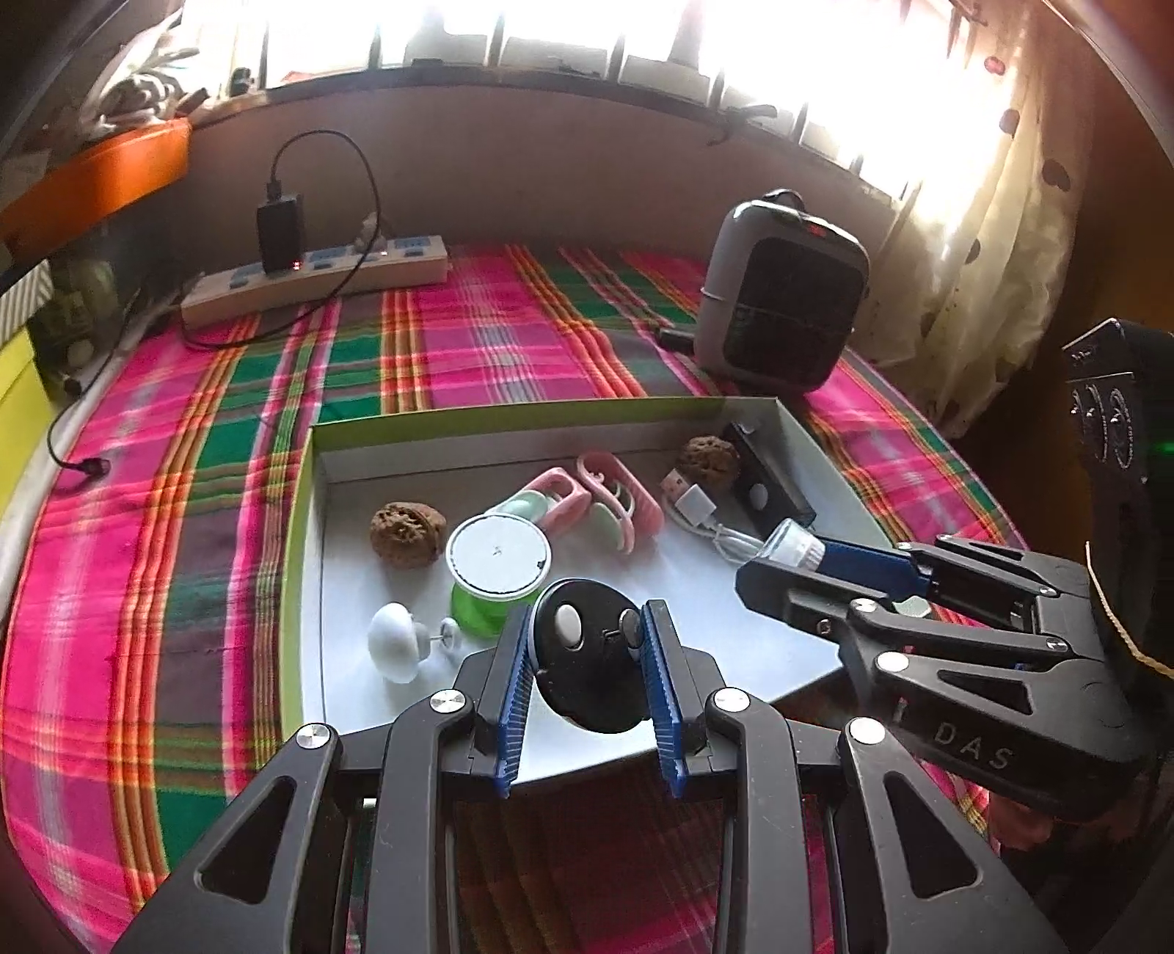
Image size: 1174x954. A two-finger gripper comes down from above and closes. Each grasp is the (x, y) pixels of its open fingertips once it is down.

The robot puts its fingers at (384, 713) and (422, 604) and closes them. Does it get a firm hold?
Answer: Yes

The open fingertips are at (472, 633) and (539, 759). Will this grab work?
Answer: No

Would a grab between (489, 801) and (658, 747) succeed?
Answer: Yes

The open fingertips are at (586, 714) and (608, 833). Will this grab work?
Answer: Yes

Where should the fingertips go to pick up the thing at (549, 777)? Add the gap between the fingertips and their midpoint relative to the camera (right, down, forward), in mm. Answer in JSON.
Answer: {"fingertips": [[566, 740], [590, 815]], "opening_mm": 26, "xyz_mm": [-2, 86, 121]}

